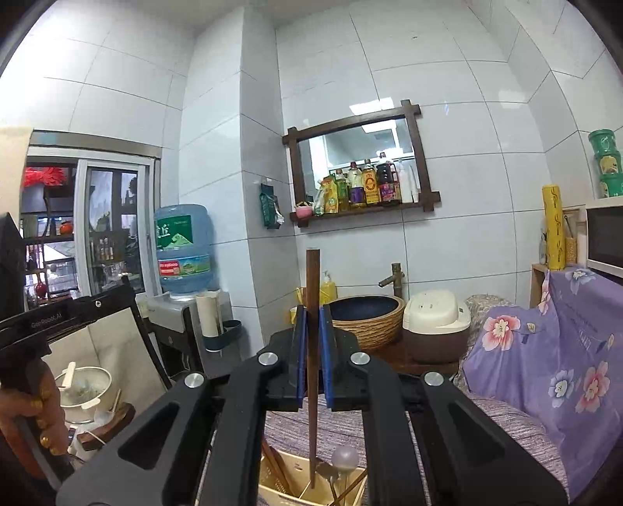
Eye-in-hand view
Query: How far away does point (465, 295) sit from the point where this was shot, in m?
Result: 0.992 m
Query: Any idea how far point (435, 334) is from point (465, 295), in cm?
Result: 54.4 cm
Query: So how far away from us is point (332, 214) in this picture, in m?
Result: 1.148 m
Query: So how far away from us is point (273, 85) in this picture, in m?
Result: 1.234 m
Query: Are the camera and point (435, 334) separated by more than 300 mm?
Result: yes
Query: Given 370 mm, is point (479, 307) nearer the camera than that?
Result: no
